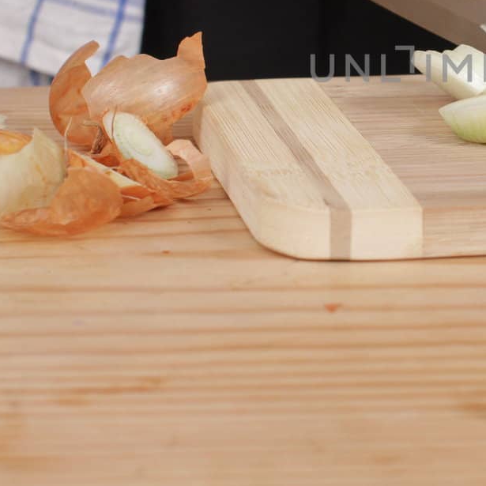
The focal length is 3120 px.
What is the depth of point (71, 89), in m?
1.177
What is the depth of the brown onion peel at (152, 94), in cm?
116.4
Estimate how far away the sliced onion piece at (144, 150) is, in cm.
113.4
